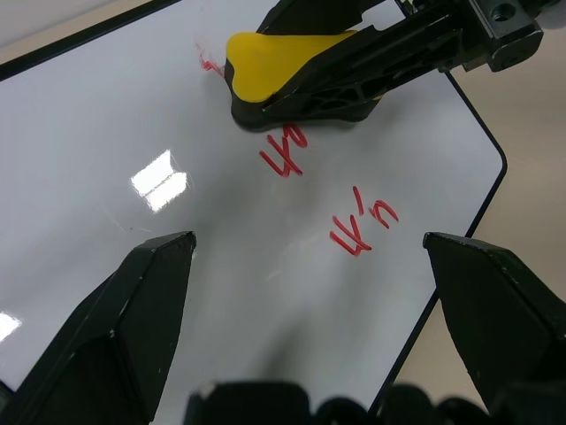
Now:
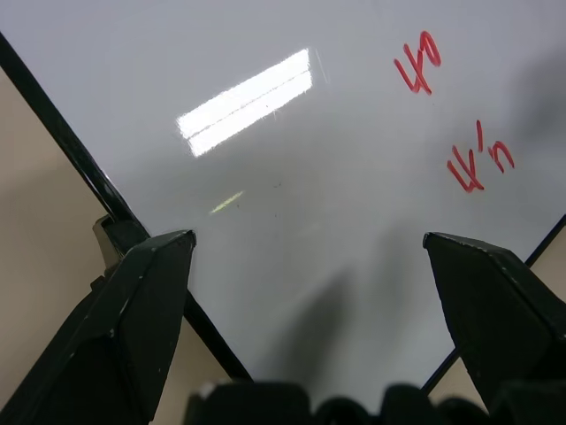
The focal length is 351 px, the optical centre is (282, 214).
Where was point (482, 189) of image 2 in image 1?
[370, 249]
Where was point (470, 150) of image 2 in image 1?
[351, 215]
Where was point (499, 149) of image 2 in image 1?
[380, 207]
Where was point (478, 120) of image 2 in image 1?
[354, 186]
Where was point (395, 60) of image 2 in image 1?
[260, 152]
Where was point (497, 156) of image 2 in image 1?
[379, 214]
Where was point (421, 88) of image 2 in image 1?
[291, 171]
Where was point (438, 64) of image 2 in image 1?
[304, 145]
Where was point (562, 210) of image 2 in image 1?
hidden
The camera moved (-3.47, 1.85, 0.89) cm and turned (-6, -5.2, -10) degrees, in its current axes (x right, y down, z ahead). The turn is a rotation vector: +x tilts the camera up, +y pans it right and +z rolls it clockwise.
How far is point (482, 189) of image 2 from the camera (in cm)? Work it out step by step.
In image 1: (370, 249)
Lens distortion: small
Corrected for the turn = (370, 249) rotated by (6, 5.2, 10) degrees = (399, 231)
Disparity in x = 399 - 482 = -83 px
Pixels from centre = 399 - 282 = 117 px
Depth = (focal length × move right - pixels from centre × move ahead) / disparity = (351 × (-3.47) - 117 × 0.89) / (-83) = (-1217.97 - 104.13) / (-83) = -1322.1 / (-83) = 15.9 cm
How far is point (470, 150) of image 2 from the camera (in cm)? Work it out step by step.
In image 1: (351, 215)
Lens distortion: small
Corrected for the turn = (351, 215) rotated by (6, 5.2, 10) degrees = (387, 193)
Disparity in x = 387 - 470 = -83 px
Pixels from centre = 387 - 282 = 105 px
Depth = (focal length × move right - pixels from centre × move ahead) / disparity = (351 × (-3.47) - 105 × 0.89) / (-83) = (-1217.97 - 93.45) / (-83) = -1311.42 / (-83) = 15.8 cm
